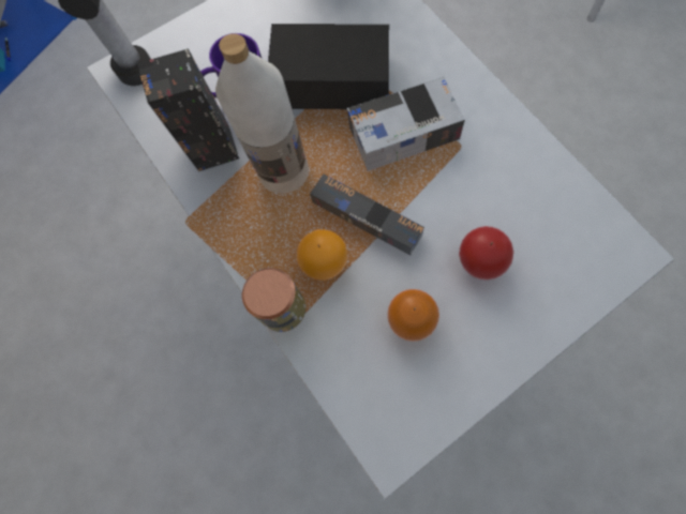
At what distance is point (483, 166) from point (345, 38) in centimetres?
32.3

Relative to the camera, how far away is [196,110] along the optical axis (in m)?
0.77

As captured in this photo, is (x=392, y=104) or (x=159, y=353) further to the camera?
(x=159, y=353)

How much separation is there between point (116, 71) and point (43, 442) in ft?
3.31

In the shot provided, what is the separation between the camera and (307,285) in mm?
833

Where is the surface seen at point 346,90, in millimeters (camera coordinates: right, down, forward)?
(8, -283, 874)

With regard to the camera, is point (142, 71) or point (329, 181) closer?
point (142, 71)

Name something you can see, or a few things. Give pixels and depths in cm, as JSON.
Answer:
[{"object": "can", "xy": [273, 299], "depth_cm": 71.6}, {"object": "box", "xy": [367, 214], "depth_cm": 82.2}]

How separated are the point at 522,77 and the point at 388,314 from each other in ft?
4.04

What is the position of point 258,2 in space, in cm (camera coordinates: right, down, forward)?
(-16.2, -49.7, 101.9)

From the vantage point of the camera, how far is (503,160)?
87.5 cm

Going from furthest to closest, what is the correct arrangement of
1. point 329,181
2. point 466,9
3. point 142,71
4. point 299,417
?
point 466,9 > point 299,417 > point 329,181 > point 142,71

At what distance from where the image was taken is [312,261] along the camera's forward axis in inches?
30.45

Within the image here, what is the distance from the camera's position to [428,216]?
0.85m

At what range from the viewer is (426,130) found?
0.83m

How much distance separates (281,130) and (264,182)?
0.16 meters

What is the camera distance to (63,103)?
174.0cm

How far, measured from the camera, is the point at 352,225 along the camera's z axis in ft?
2.82
